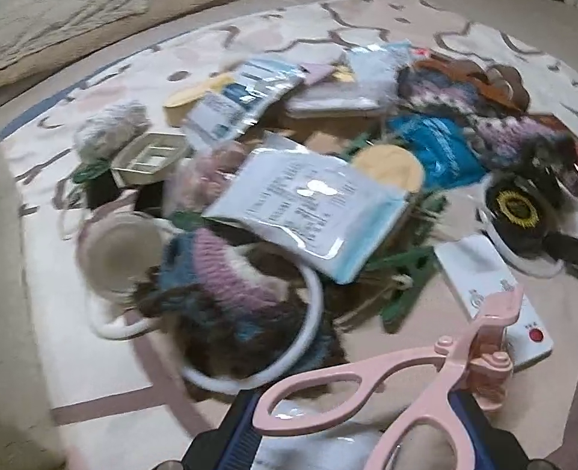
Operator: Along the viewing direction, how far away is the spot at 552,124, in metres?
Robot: Roughly 0.264 metres from the viewpoint.
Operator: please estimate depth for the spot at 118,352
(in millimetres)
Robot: Looks like 182 millimetres.
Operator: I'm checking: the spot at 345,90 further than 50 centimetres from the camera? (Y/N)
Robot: N
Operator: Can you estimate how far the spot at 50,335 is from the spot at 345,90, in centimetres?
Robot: Estimated: 25.9 centimetres.
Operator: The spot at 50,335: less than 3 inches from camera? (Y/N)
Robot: N
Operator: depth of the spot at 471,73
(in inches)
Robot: The depth is 11.9 inches.
